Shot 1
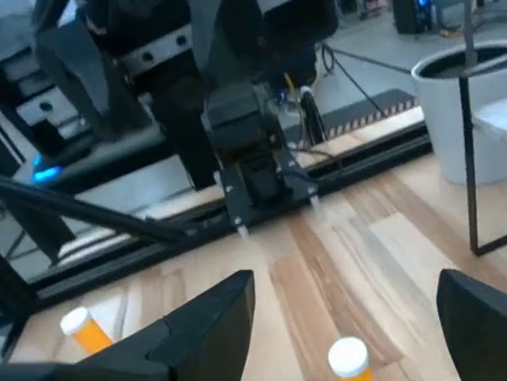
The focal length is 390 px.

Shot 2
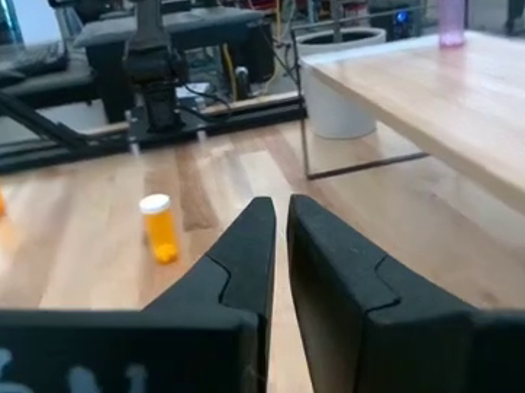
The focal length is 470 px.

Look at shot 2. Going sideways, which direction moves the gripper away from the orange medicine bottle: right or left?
right

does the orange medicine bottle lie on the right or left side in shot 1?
right

